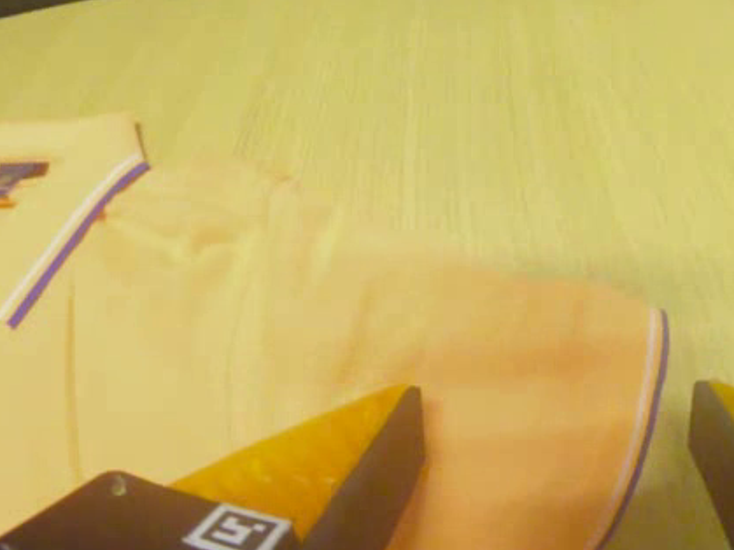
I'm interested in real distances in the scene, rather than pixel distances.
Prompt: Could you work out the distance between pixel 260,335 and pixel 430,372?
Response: 0.066 m.

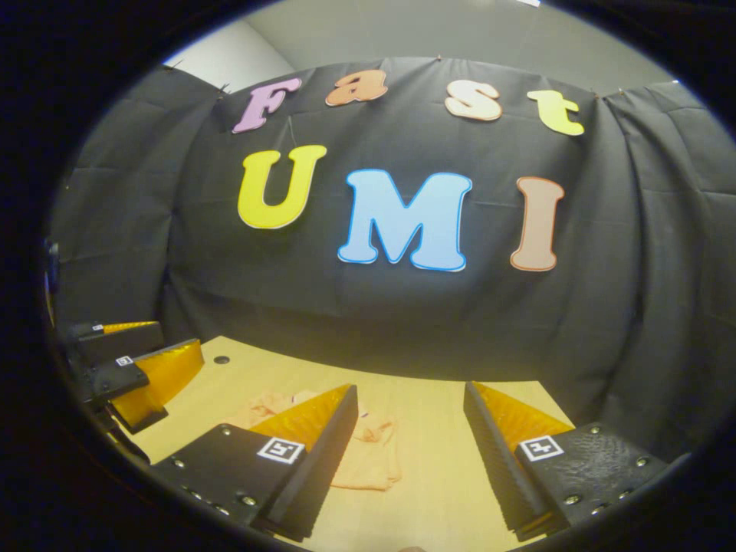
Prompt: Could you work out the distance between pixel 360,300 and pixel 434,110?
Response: 0.691 m.

